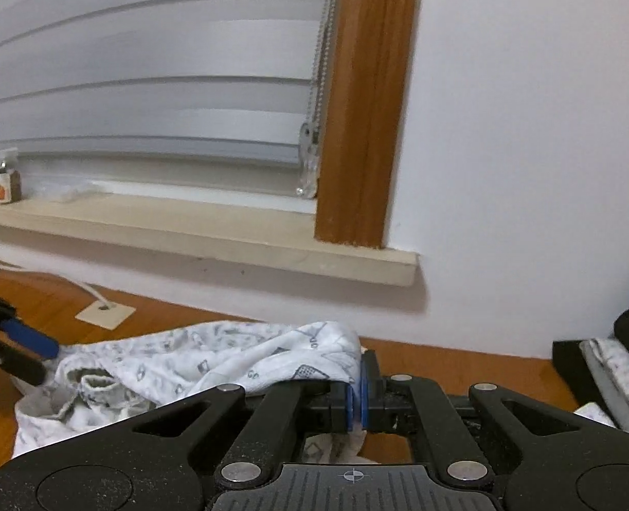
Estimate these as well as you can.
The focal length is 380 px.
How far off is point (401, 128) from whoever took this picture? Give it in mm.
357 millimeters.
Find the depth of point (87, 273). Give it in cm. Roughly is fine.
48 centimeters.
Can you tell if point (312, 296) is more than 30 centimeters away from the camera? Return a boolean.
True
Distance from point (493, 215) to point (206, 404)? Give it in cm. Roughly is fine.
36 centimeters.
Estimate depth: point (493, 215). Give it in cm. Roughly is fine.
37 centimeters.
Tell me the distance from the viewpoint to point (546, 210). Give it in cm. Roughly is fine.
35 centimeters.
